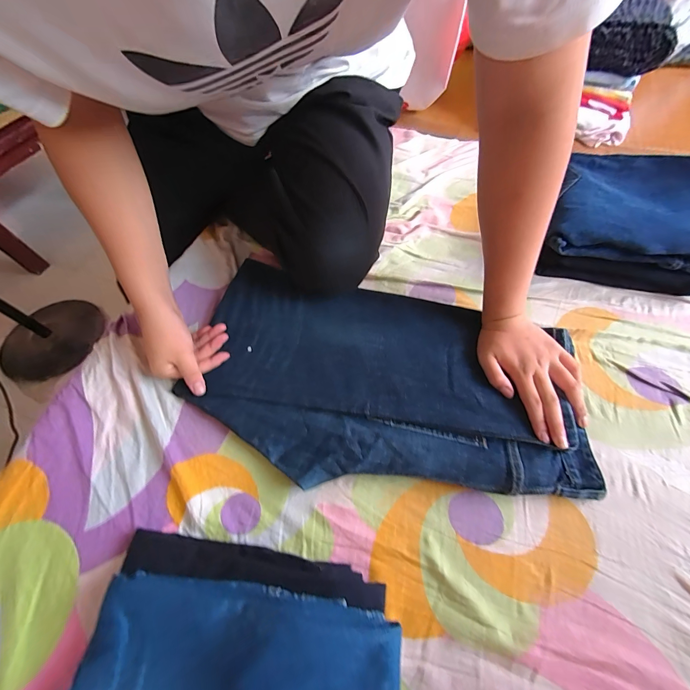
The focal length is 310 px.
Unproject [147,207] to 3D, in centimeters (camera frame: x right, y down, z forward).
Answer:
(-25.1, -17.5, 39.4)

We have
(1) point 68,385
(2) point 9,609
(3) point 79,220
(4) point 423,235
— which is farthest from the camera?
(3) point 79,220

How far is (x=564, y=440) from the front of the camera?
1.138 feet

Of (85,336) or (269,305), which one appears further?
(85,336)

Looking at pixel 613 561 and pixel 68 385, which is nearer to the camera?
pixel 613 561

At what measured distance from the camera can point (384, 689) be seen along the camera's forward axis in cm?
24.2

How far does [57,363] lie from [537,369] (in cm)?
139.8

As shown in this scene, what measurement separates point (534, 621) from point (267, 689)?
0.246 m

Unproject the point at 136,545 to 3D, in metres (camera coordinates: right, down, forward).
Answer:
(-0.214, 0.205, 0.318)

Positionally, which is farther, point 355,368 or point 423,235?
point 423,235

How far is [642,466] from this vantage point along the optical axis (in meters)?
0.353

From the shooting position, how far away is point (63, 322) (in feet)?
3.654

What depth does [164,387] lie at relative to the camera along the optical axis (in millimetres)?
419

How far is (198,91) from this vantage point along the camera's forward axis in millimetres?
273

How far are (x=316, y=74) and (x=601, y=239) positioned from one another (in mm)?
449

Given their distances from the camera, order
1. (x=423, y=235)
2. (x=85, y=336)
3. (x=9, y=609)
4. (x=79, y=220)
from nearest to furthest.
(x=9, y=609) → (x=423, y=235) → (x=85, y=336) → (x=79, y=220)

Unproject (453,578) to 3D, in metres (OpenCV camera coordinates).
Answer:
(0.109, 0.235, 0.312)

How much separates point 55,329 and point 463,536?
142.3cm

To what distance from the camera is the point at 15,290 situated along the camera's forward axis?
139.9 centimetres

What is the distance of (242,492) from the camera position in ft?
1.185

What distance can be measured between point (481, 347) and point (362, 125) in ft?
1.099

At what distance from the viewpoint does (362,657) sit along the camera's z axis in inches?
9.76

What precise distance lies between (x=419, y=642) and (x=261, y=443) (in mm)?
246
